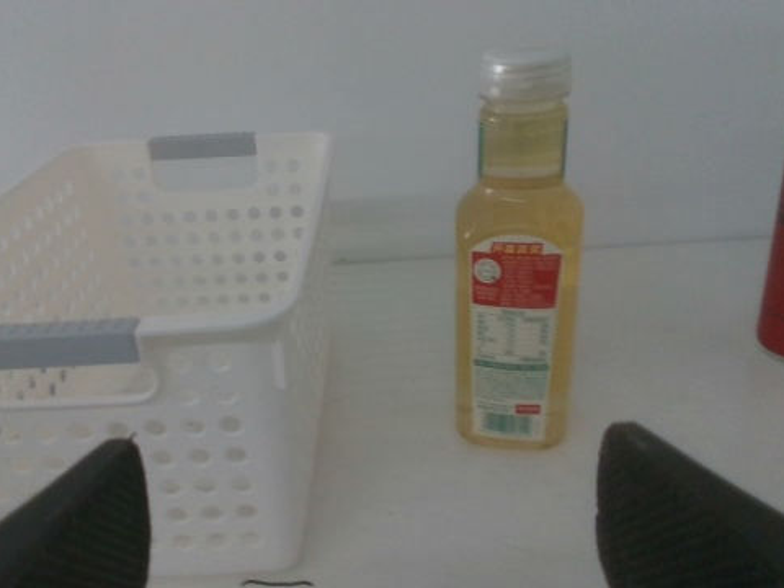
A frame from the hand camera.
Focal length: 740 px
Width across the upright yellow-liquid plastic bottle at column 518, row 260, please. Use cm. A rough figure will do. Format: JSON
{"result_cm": 6}

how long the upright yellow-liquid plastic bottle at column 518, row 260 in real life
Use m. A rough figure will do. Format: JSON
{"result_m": 0.20}

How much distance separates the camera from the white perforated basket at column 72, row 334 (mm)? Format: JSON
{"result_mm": 256}

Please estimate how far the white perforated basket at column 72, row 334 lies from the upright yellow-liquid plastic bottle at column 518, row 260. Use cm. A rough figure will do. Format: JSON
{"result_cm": 20}

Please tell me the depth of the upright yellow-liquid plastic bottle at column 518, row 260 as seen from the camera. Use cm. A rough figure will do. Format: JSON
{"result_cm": 34}

